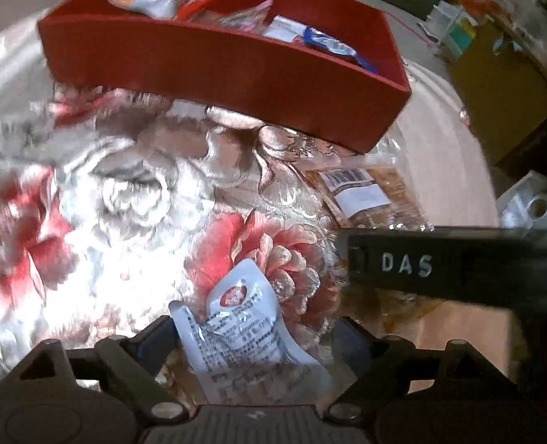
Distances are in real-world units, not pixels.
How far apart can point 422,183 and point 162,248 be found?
0.20 meters

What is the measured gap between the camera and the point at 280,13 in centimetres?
29.0

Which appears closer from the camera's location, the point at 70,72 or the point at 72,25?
the point at 72,25

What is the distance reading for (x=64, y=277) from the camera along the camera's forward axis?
134 mm

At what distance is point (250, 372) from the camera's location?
0.428 feet

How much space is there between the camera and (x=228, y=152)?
197 millimetres

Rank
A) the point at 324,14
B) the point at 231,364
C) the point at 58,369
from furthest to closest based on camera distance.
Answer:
the point at 324,14 > the point at 231,364 > the point at 58,369

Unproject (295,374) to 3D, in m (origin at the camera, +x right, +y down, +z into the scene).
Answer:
(0.011, 0.074, 0.135)

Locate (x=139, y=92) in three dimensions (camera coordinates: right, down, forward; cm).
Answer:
(-10.3, -10.4, 20.7)

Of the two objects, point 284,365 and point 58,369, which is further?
point 284,365

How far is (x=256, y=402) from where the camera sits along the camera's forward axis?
0.416 ft

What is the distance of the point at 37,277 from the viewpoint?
0.423 ft

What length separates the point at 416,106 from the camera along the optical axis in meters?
0.29

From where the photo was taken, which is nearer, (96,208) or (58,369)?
(58,369)

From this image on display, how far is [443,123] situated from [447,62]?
1158 millimetres

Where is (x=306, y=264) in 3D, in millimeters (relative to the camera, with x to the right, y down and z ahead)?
(19, 24, 169)

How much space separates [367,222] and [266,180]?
69mm

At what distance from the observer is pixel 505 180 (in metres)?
0.53

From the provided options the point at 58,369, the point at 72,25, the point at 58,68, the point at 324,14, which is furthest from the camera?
the point at 324,14

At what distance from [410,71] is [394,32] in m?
1.09

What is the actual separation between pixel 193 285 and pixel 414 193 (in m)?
0.18

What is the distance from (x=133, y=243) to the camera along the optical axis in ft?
0.51

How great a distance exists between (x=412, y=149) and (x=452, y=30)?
3.794 ft
